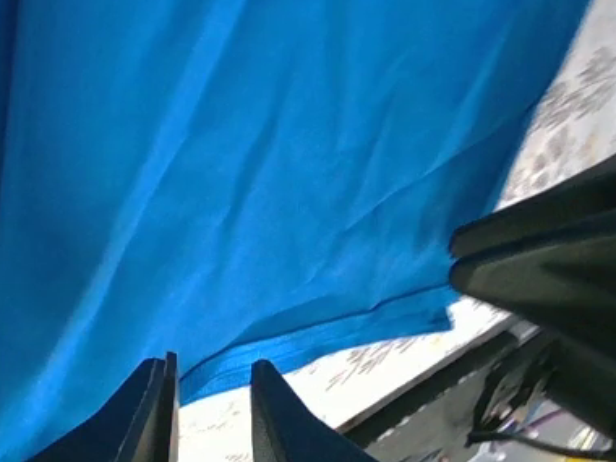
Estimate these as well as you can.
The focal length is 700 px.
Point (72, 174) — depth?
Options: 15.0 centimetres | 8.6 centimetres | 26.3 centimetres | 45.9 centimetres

15.0 centimetres

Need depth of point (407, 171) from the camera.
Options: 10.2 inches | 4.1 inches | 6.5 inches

10.2 inches

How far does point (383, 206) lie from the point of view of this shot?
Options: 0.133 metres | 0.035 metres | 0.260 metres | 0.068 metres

0.260 metres

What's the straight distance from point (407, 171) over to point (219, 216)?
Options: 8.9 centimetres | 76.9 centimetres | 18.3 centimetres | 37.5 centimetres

8.9 centimetres

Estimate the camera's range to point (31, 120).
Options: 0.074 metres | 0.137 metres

0.137 metres

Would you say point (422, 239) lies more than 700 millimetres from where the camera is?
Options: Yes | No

No

